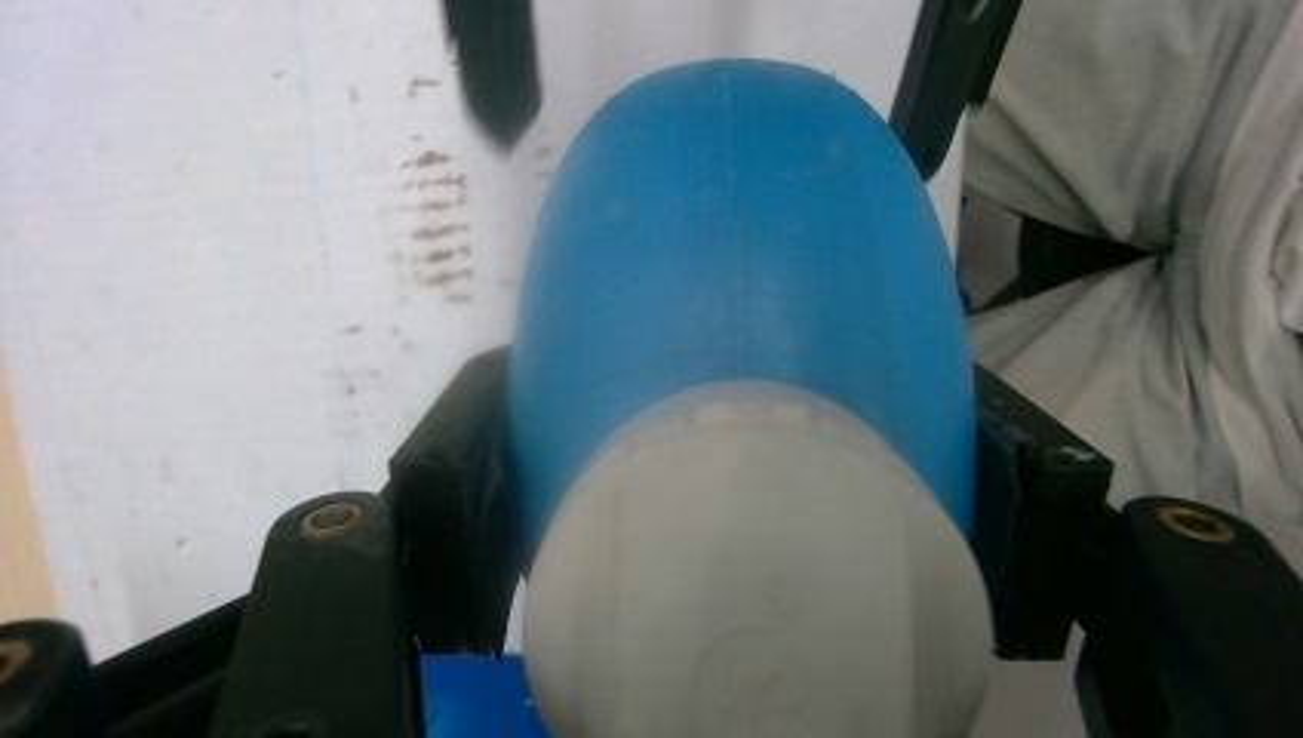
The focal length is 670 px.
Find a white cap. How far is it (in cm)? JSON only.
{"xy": [757, 598], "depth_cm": 5.8}
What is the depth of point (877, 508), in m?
0.061
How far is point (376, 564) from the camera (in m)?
0.067
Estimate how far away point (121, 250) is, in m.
0.346
